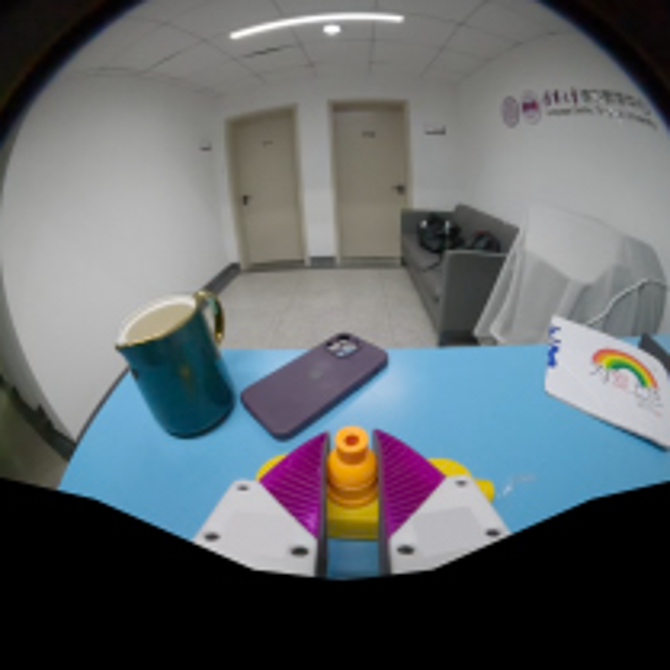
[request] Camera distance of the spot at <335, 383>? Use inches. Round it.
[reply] Roughly 11 in
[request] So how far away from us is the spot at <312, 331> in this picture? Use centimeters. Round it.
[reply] Roughly 205 cm
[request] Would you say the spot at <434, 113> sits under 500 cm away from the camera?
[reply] Yes
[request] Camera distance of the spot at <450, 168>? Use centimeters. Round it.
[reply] Roughly 271 cm
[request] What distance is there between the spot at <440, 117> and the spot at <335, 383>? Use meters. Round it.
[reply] Roughly 3.59 m
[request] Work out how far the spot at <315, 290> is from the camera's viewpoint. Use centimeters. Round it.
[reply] Roughly 271 cm
